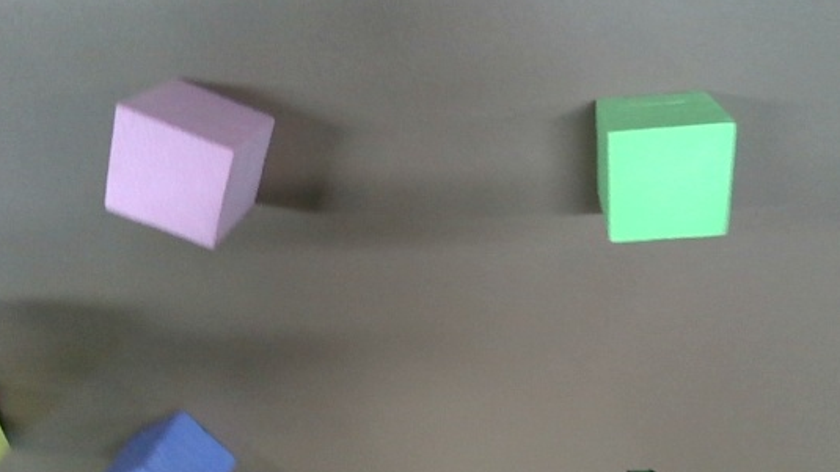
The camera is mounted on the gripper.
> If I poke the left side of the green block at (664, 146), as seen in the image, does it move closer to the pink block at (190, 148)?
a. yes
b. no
b
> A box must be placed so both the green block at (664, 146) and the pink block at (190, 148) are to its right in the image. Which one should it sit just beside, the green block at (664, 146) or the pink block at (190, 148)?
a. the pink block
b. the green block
a
